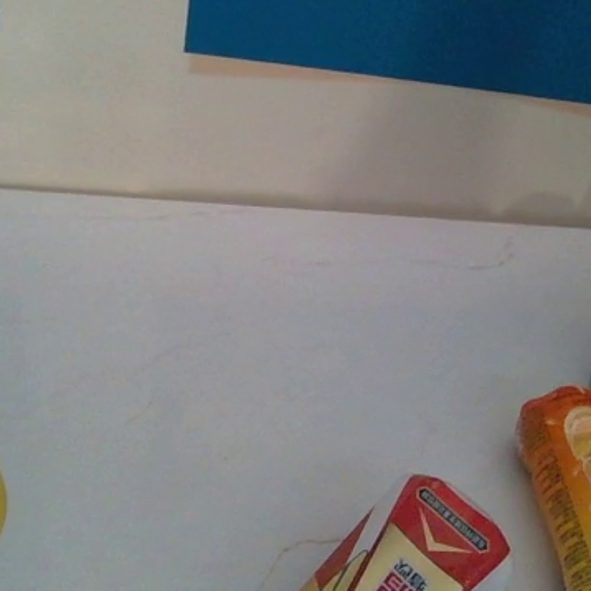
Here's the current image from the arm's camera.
Q: From the red-label bottle seen at (410,580), is the gripper toward the left or right edge of the image?
A: left
Q: moving the gripper 20 centimeters forward: do the fingertips end up past the red-label bottle seen at (410,580)?
A: yes
Q: Retreating from the red-label bottle seen at (410,580): gripper down or up in the image?
A: up
